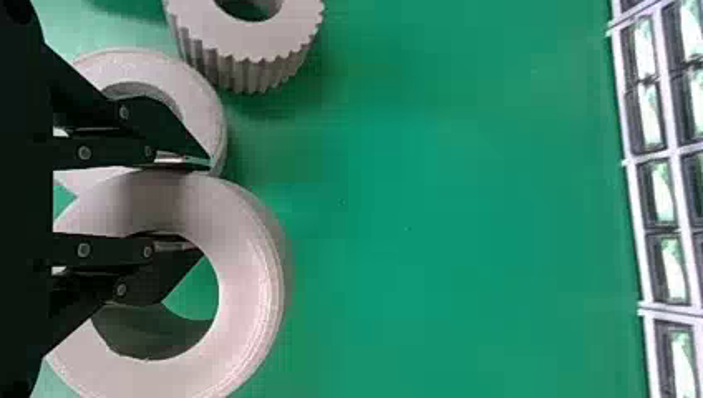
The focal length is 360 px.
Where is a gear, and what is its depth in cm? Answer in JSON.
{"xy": [247, 53], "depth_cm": 22.9}
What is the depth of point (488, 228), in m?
0.340
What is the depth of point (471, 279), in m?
0.327
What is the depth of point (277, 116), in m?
0.287
